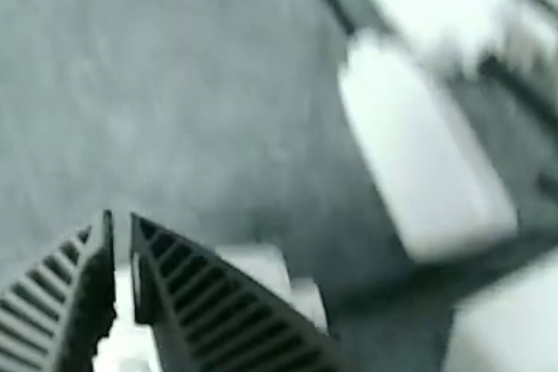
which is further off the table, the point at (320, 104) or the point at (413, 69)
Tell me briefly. The point at (413, 69) is higher.
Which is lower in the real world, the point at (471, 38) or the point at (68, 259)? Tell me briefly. The point at (471, 38) is lower.
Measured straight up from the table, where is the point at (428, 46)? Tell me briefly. It's 1.8 cm up.
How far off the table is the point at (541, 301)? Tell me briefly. Its height is 2.6 cm.
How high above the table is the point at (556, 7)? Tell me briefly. It's 0.0 cm up.
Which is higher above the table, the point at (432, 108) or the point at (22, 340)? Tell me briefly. It's the point at (22, 340).
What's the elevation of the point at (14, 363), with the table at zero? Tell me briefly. Its height is 9.6 cm.
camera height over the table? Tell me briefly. The camera is at 18.4 cm.
